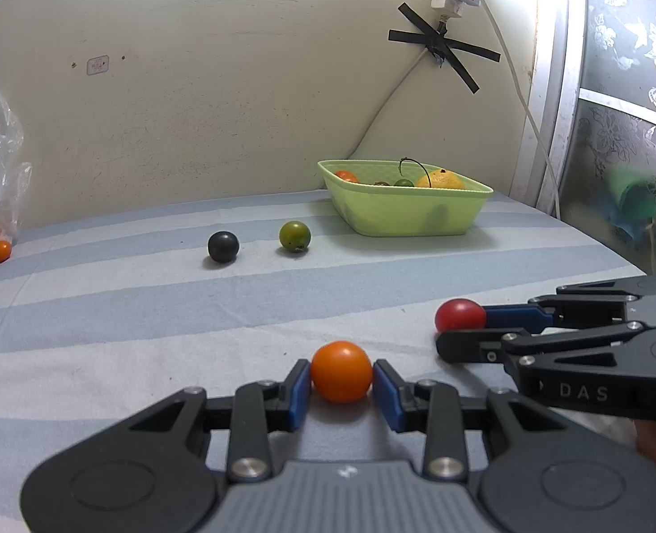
How far does the red tomato at x=459, y=314 lie from the point of view of this shot (inches)?
Answer: 6.9 in.
Now find how far the red tomato at x=459, y=314 is from the light green basket at x=406, y=215. [inches]
Answer: 5.8 in.
Looking at this photo, what's the depth of the green fruit at x=295, y=237 (inches)?
Answer: 10.7 in.
From the camera's point of view, is the black fruit at x=223, y=247 or the orange tomato at x=342, y=371 farther away?
Answer: The black fruit.
Tell me the distance from the viewpoint to point x=259, y=64. [inches]
Answer: 14.8 in.
Depth reading at point x=285, y=61 (inches)?
Answer: 15.2 in.
Which object has the greater depth, point x=579, y=312 or the light green basket at x=406, y=215?
Answer: The light green basket at x=406, y=215.
Which of the two, point x=479, y=287 or point x=359, y=28, is further from the camera?
Answer: Point x=359, y=28.
